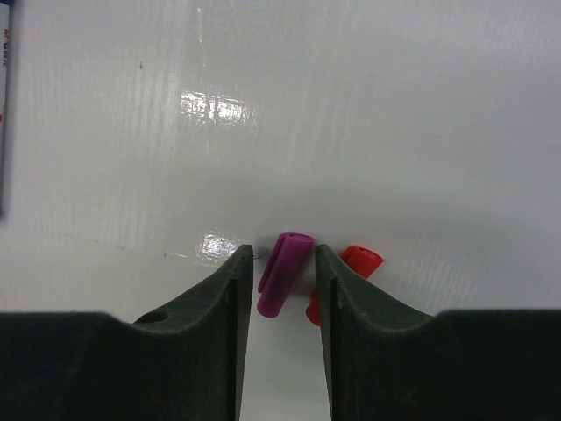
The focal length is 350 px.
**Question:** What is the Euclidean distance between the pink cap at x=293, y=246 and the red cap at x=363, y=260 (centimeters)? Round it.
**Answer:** 3 centimeters.

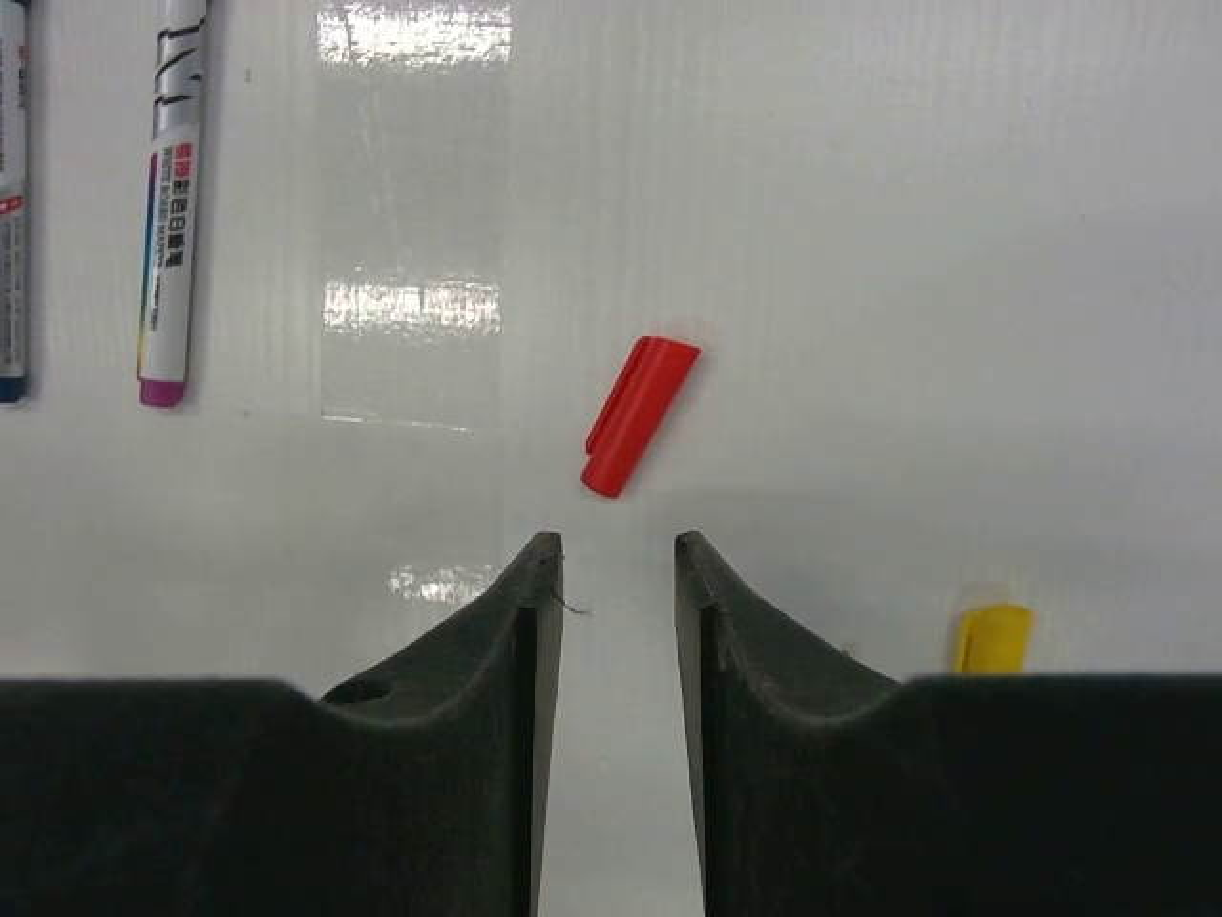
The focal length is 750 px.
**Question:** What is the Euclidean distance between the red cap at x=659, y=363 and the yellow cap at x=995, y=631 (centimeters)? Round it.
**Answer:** 10 centimeters.

